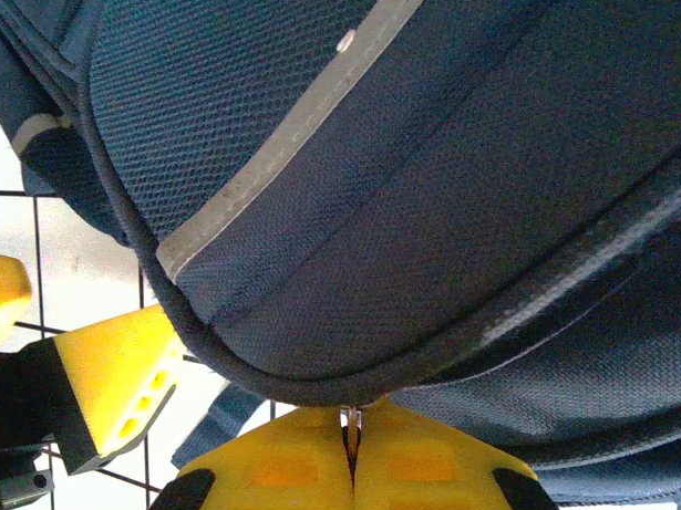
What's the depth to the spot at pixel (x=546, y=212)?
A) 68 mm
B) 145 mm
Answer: A
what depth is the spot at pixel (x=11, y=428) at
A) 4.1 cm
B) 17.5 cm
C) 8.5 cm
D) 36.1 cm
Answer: B
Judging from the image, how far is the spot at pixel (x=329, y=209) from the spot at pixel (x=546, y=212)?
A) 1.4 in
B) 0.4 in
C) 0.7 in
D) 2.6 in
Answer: A
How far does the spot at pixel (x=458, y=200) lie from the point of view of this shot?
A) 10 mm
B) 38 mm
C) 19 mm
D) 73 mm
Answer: D
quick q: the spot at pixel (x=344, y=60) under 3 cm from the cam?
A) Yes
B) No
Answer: B
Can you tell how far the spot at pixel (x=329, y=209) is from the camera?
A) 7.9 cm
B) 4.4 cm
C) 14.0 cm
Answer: A
